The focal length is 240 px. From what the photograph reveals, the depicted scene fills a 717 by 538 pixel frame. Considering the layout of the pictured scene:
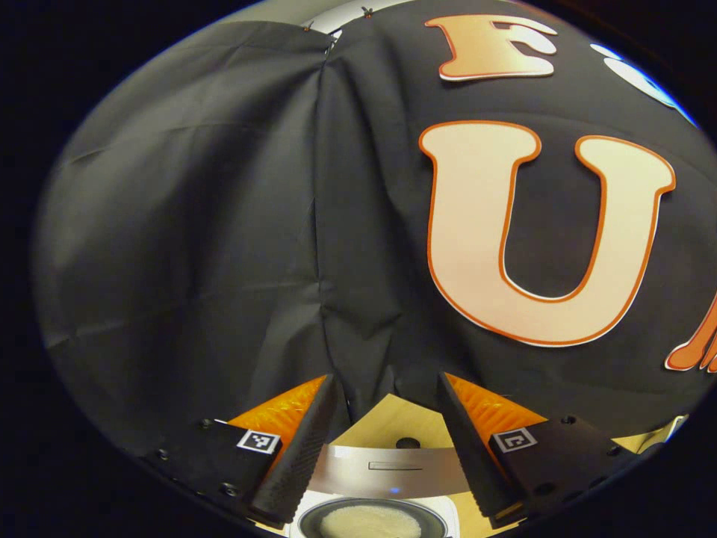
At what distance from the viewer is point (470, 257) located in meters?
0.291

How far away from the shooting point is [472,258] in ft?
0.950

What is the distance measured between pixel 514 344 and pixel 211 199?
587 millimetres

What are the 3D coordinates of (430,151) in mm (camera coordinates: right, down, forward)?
(100, -195, 297)

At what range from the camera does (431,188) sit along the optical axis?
334 millimetres

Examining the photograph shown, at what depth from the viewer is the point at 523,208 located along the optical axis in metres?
0.222

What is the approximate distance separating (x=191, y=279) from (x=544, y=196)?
590 millimetres

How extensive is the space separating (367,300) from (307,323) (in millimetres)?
160

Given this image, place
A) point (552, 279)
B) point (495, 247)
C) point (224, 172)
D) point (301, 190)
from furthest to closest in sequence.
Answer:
point (301, 190) > point (224, 172) > point (495, 247) > point (552, 279)

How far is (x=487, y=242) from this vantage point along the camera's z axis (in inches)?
10.57

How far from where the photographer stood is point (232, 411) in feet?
1.526

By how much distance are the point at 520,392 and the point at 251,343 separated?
552mm

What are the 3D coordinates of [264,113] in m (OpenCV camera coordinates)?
(-0.229, -0.404, 0.412)

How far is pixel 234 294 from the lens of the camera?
460mm

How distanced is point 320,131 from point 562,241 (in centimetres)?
56.2

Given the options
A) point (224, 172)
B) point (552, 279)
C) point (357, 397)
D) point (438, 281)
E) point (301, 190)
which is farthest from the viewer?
point (357, 397)

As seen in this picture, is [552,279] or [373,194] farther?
[373,194]

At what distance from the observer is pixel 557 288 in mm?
203

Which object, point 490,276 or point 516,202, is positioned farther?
point 490,276

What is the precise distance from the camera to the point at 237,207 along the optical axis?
0.433 m

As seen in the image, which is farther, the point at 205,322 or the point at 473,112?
the point at 205,322

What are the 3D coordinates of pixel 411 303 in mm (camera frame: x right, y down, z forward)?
(101, 75, 442)

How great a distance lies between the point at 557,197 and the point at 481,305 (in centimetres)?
18.9
